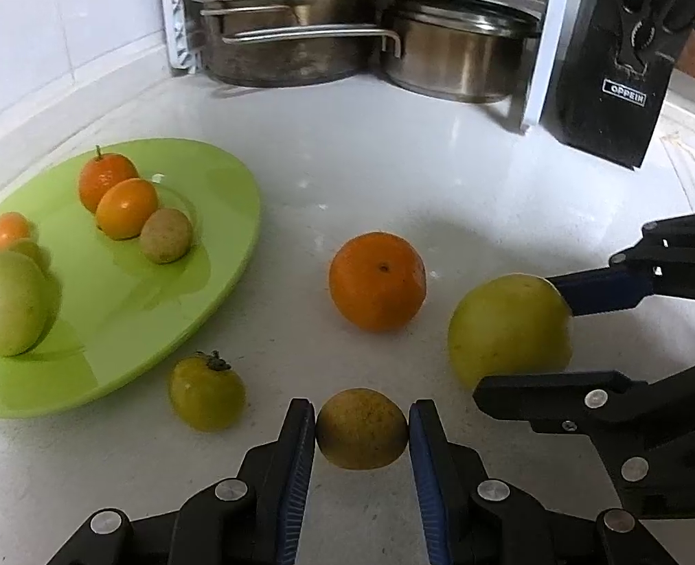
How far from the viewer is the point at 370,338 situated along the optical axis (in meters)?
0.18

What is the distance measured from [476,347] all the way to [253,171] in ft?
0.67

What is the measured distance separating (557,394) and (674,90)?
529mm

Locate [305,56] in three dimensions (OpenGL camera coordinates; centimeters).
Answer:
(-4.3, 22.2, -37.0)

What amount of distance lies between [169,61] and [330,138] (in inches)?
10.26

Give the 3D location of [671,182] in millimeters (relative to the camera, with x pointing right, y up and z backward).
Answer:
(321, 105, -320)

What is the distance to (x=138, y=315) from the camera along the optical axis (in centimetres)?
17.9

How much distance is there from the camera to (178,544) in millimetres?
59

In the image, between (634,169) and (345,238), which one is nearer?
(345,238)

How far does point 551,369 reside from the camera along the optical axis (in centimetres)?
13.6

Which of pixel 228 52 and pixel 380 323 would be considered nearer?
pixel 380 323

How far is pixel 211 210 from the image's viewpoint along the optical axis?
0.23m

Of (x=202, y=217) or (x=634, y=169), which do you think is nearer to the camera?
(x=202, y=217)

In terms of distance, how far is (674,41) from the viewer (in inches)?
8.72

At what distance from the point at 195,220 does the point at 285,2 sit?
0.24m

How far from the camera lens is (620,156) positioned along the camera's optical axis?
0.32 meters

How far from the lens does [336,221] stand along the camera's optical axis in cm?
24.2

